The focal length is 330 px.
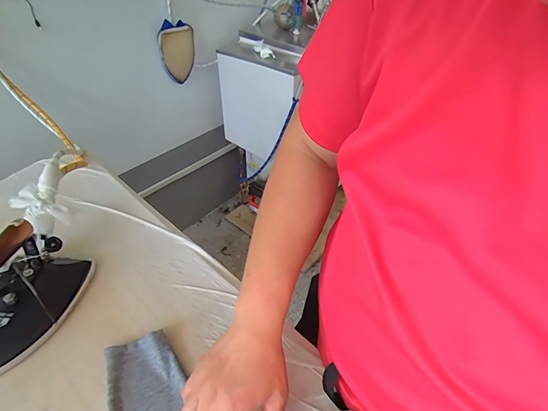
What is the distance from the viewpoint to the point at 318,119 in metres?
0.36

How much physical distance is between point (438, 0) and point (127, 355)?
0.50m

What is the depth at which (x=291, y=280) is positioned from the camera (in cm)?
38.9

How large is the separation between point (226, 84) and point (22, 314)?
100.2cm

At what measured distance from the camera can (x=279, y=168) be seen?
0.40 metres

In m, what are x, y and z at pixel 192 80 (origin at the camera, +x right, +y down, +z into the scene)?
(-0.292, -0.448, 1.198)

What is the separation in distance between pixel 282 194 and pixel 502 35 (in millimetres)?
260

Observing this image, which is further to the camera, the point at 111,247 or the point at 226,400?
the point at 111,247

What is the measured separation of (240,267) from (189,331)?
1.06 meters

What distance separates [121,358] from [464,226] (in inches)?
17.27

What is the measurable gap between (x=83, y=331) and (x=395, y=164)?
47.3cm

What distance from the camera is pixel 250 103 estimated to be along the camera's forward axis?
1380mm

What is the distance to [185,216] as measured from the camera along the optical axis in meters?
1.57

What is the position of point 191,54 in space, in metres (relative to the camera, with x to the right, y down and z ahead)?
(-0.278, -0.510, 1.133)

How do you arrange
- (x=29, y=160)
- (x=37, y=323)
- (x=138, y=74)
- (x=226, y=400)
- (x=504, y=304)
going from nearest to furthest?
(x=504, y=304), (x=226, y=400), (x=37, y=323), (x=138, y=74), (x=29, y=160)

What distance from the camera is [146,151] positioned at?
4.136 ft

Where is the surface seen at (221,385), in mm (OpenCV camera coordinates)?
(-54, 186, 345)

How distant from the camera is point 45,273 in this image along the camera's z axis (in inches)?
20.42

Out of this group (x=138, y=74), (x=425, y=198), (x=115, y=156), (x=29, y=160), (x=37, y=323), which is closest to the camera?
(x=425, y=198)

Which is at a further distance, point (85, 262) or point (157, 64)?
point (157, 64)

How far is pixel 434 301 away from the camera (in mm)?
241

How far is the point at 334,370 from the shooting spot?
0.38 metres
